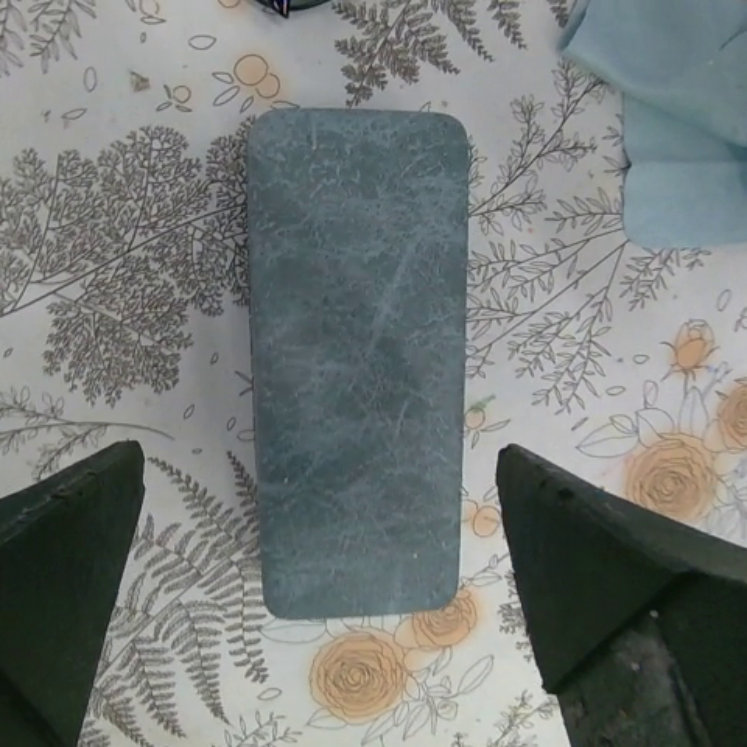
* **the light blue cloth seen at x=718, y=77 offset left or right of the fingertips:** Right 144 mm
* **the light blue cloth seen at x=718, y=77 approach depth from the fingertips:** 143 mm
